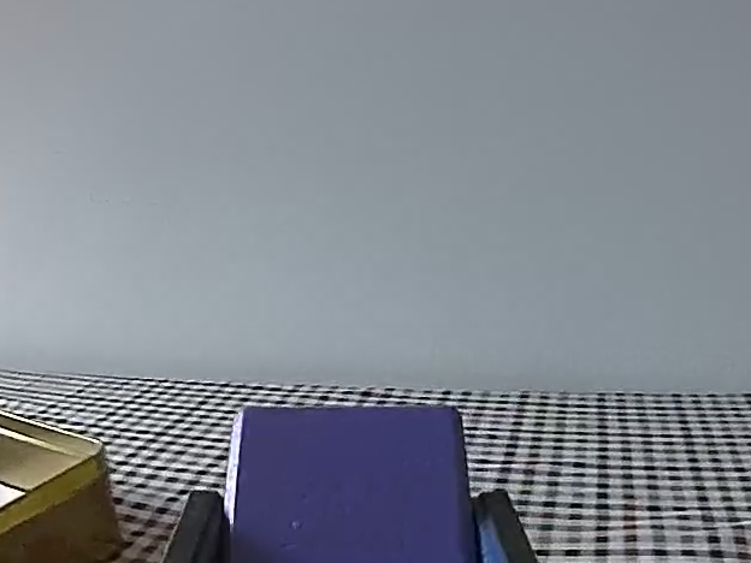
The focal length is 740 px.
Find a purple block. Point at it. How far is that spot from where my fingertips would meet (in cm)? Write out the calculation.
Where the fingertips would meet: pixel (347, 522), depth ≈ 12.9 cm
Purple block: pixel (350, 526), depth ≈ 10.7 cm
Forward = object depth − fingertip depth = 10.7 − 12.9 = -2.2 cm
Right of the fingertips ≈ 0.0 cm
Down from the fingertips ≈ -0.6 cm
Straight-line distance = √(forward² + right² + down²) = √((-2.2)² + 0.0² + (-0.6)²) = 2.3 cm
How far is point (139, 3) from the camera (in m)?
0.528
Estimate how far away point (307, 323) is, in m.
0.557
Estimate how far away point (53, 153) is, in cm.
57.8
